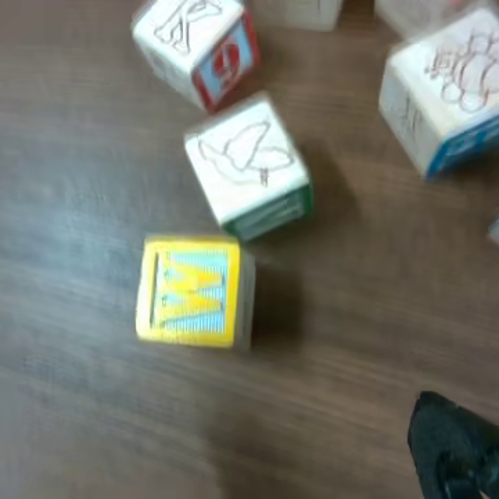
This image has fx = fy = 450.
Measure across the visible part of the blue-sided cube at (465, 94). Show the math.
True size ≈ 3.9 cm
Endpoints: (431, 31), (493, 145)
Size in pixels = sqrt((493 - 431)^2 + (145 - 31)^2) = 130 px
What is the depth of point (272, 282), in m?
0.15
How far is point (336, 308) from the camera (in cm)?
14.8
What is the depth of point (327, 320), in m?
0.15
